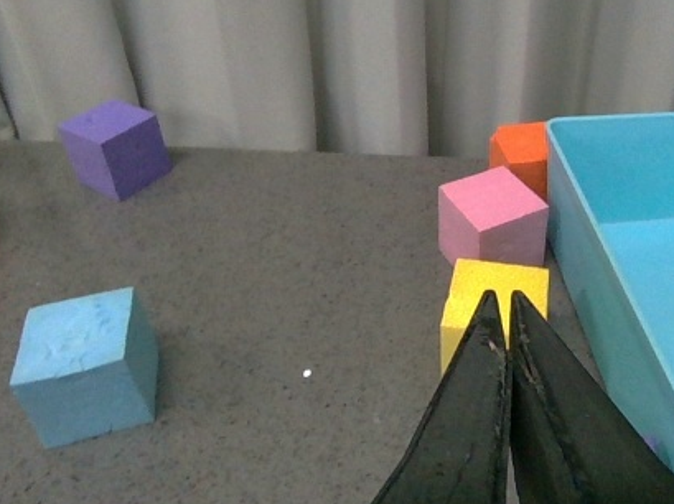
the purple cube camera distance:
55 centimeters
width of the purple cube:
8 centimeters
